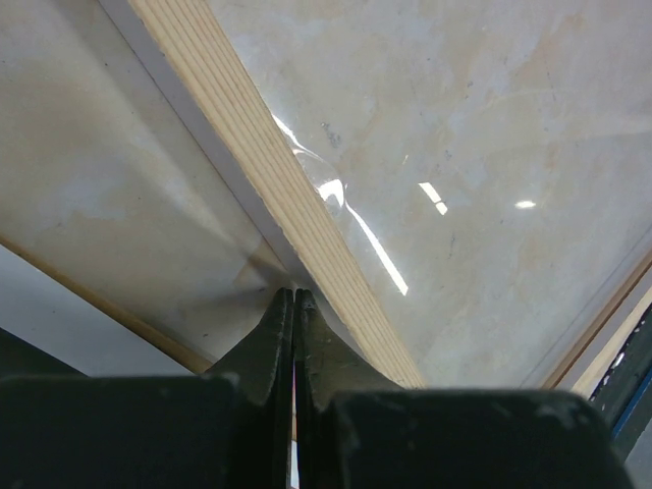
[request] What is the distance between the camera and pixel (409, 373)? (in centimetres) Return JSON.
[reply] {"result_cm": 17.5}
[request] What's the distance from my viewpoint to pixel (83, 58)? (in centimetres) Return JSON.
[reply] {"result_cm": 9.9}
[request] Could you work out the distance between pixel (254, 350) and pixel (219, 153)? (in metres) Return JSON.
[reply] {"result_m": 0.058}
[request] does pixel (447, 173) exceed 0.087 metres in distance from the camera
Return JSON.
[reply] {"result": true}
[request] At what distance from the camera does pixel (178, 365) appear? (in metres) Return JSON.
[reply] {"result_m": 0.132}
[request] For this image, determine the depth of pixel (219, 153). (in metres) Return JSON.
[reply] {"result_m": 0.121}
